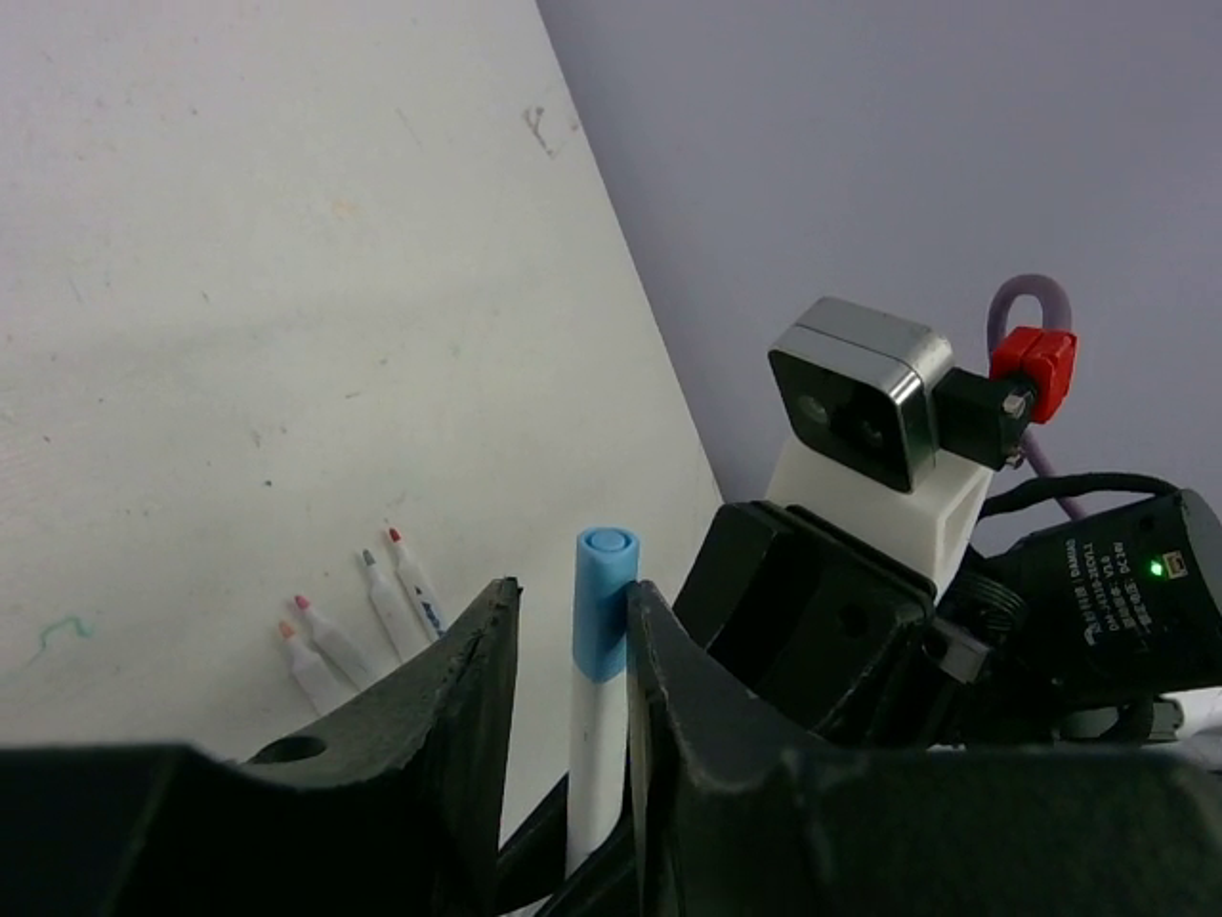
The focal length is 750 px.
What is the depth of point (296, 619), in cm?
32.2
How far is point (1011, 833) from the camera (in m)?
0.032
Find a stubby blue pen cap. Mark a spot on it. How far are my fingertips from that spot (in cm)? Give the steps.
Where the fingertips would meet: pixel (581, 587), depth ≈ 14.8 cm
Stubby blue pen cap: pixel (608, 553), depth ≈ 14.1 cm
Ahead = object depth − fingertip depth = 14.1 − 14.8 = -0.7 cm
Right of the fingertips ≈ 0.5 cm
Down from the fingertips ≈ -0.8 cm
Distance = √(ahead² + right² + down²) = √((-0.7)² + 0.5² + (-0.8)²) = 1.2 cm
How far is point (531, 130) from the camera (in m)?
0.608
